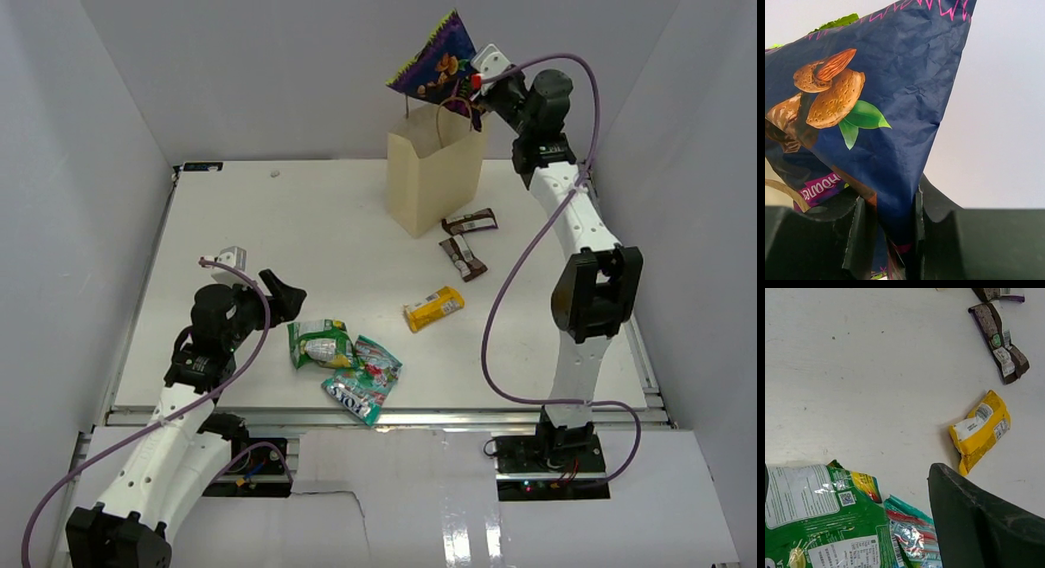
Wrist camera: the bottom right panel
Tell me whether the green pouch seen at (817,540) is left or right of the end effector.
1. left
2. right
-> 1
